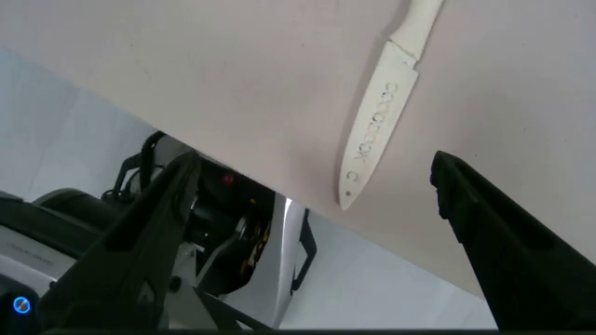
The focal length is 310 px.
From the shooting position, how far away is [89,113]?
979 mm

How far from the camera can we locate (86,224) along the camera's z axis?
12.03 inches

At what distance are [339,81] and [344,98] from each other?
0.46 inches

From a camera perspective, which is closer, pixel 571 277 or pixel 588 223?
pixel 571 277

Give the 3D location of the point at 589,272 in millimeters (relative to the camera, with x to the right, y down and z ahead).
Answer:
(67, 24, 68)

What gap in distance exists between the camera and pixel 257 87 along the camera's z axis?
21.0 centimetres

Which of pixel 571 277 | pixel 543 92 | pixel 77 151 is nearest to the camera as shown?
pixel 571 277

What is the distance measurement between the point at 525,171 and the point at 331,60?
5.97 inches

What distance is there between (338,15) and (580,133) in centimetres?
17.8

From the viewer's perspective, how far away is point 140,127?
96.2 centimetres

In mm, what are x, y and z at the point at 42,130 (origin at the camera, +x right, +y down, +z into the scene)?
(-872, -128, 1038)

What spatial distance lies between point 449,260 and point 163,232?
203mm

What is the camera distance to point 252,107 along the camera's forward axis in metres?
0.212

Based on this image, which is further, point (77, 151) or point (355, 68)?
point (77, 151)

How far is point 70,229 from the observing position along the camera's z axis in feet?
0.897

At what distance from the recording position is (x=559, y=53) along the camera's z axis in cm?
19.1

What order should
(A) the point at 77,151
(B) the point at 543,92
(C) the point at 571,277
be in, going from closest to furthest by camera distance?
(C) the point at 571,277
(B) the point at 543,92
(A) the point at 77,151

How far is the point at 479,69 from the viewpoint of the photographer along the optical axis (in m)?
0.197

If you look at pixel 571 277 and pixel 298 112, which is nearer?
pixel 571 277

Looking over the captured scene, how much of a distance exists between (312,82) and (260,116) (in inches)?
1.69

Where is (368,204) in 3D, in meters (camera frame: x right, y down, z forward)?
(0.052, 0.026, 0.216)

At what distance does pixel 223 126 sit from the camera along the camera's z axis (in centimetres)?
21.6

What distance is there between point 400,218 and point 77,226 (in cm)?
28.7
